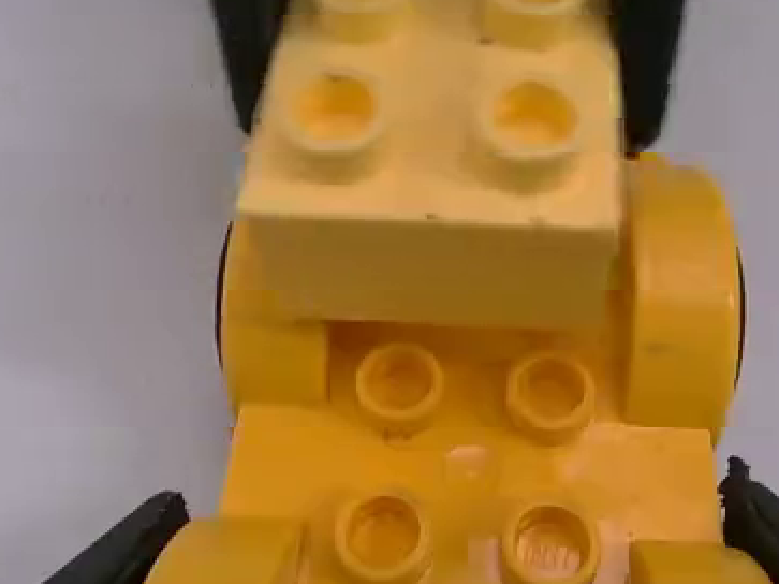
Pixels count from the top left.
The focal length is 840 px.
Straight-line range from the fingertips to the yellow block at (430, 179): 44mm.
